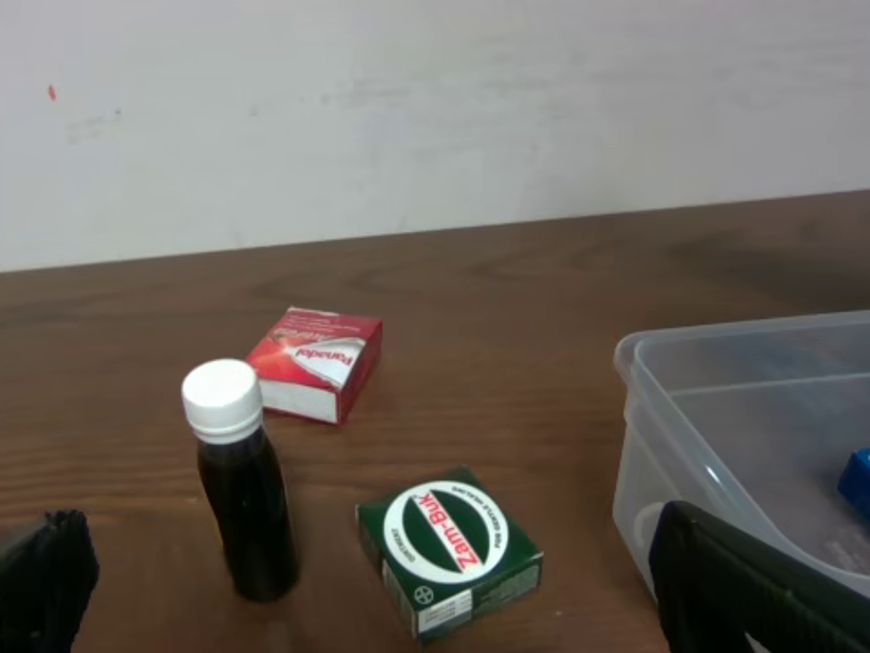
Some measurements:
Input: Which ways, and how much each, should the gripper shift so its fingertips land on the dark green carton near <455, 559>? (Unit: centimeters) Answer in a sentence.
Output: For the jaws to reach the dark green carton near <455, 559>, they need to travel 4.2 cm to the right, 12.7 cm down and 11.1 cm forward.
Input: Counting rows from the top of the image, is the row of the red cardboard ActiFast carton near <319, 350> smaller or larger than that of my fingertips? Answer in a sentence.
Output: The row number is smaller for the red cardboard ActiFast carton near <319, 350>.
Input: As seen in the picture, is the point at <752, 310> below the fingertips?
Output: No.
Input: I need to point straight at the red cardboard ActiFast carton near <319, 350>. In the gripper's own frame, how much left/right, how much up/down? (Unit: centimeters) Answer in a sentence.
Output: The gripper should go 2.5 cm to the left and 10.8 cm down.
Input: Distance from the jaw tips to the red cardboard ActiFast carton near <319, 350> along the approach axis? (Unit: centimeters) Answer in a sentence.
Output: The red cardboard ActiFast carton near <319, 350> lies ahead of the gripper tips, along the gripper axis, by 26.3 cm.
